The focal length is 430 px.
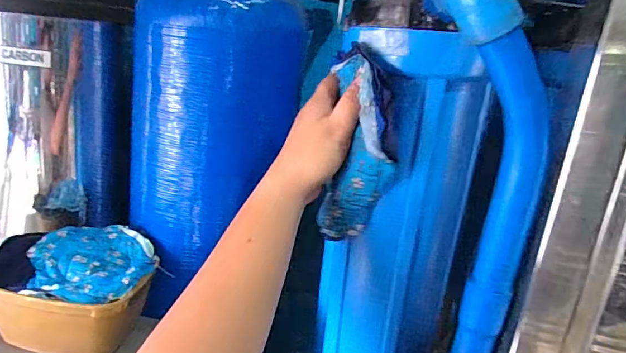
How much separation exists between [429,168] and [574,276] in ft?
0.391

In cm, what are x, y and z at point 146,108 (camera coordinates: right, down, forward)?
(-24.1, -9.8, 58.9)

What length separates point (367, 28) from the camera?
344 mm

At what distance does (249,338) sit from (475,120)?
251 mm

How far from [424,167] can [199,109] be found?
348 mm

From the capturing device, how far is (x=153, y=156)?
59.9 centimetres

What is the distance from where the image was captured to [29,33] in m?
0.571

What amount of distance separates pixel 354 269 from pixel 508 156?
0.596ft

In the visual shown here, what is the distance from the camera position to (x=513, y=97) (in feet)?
0.897

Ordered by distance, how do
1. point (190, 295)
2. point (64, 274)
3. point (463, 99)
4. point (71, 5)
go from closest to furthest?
1. point (190, 295)
2. point (463, 99)
3. point (64, 274)
4. point (71, 5)

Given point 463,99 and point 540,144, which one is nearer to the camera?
point 540,144

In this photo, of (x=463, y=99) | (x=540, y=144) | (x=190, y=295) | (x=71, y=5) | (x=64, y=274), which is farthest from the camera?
(x=71, y=5)

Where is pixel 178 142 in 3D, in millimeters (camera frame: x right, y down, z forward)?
(-190, -48, 586)

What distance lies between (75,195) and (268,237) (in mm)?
490

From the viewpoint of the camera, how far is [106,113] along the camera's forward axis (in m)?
0.655

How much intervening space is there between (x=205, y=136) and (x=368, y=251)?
313mm

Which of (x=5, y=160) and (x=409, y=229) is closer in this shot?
(x=409, y=229)

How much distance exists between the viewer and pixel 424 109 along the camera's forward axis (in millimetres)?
341

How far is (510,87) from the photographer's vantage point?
27.2 centimetres

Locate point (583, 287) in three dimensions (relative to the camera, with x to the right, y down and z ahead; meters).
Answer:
(0.171, 0.070, 0.295)

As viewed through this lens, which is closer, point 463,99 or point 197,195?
point 463,99

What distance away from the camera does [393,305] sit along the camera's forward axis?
1.307ft

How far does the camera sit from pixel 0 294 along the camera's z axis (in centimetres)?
47.1
